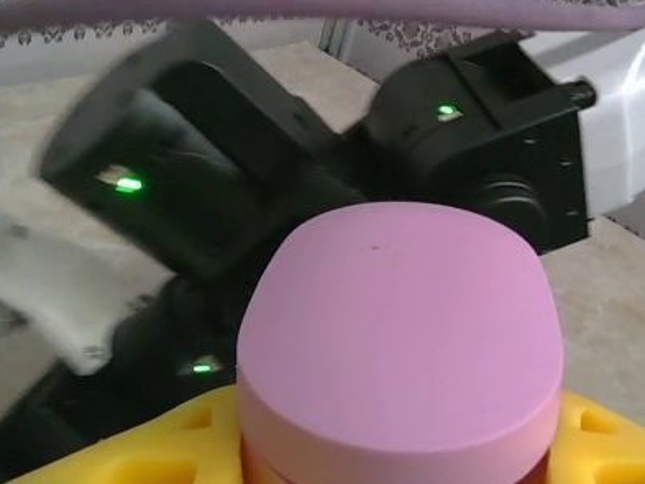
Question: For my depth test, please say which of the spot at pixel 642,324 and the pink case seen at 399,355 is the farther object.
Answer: spot at pixel 642,324

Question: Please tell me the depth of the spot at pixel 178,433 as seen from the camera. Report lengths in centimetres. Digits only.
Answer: 7.8

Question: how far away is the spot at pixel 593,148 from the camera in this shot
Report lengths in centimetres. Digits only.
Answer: 20.0

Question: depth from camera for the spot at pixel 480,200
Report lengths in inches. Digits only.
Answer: 7.6

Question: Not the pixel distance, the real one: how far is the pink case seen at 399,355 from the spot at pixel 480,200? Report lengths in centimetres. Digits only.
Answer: 13.0

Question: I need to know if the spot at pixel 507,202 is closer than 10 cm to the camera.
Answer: no

